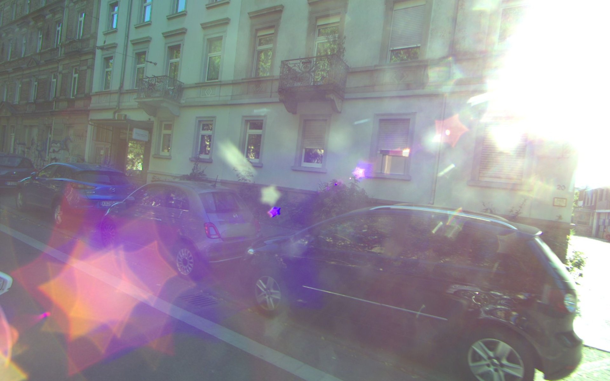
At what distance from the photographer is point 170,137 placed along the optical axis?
17537 mm

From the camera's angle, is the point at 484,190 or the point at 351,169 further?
the point at 351,169

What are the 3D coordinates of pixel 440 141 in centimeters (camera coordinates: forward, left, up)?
(910, -389, 162)

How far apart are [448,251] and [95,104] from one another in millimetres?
22240

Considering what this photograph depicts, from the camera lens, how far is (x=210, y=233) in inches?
198

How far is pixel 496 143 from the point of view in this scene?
8.50 m

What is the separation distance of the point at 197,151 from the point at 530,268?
14160 mm

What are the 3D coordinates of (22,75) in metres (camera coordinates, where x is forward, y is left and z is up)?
(25.52, 23.12, 9.68)

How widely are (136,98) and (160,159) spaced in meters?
4.09

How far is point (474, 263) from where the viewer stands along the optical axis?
3.14 meters

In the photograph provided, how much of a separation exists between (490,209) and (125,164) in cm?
1743

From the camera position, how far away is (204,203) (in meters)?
5.26

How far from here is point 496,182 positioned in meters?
8.34

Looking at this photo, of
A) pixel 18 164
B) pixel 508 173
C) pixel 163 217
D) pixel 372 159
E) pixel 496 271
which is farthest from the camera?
pixel 18 164

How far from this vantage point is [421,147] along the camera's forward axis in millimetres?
9476

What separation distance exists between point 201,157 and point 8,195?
23.3ft

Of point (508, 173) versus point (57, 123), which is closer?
point (508, 173)

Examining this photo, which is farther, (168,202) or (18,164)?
(18,164)

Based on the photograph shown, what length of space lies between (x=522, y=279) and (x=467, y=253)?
49 centimetres

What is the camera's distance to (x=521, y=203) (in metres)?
8.05

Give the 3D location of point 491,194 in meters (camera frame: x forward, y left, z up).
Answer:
(8.39, -4.97, 0.13)

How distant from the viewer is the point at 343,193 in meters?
9.62

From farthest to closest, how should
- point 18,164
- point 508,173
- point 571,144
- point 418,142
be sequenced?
point 18,164, point 418,142, point 508,173, point 571,144
